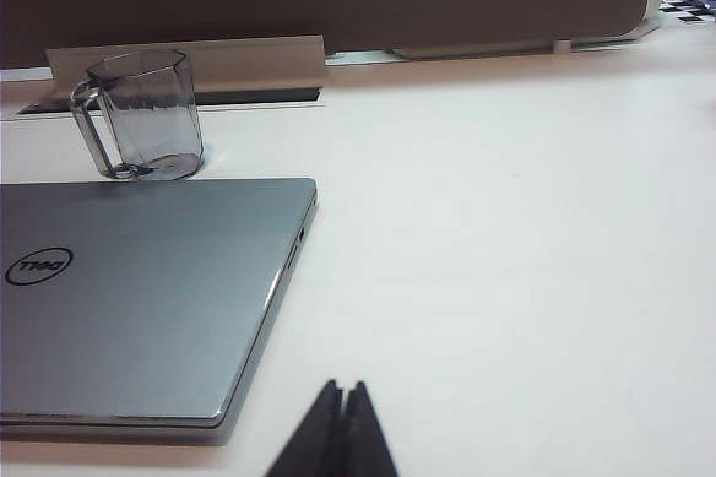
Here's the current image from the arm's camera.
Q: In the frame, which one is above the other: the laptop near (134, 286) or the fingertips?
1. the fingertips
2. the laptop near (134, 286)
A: 2
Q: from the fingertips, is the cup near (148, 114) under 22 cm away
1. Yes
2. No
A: 2
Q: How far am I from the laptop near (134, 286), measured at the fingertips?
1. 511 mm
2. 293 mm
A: 2
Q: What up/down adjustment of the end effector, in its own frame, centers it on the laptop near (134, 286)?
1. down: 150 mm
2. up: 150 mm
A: 1
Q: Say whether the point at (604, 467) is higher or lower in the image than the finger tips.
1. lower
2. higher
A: 1
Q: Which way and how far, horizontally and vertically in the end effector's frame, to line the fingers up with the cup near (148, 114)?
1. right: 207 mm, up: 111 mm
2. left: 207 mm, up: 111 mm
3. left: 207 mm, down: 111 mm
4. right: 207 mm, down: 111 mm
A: 3
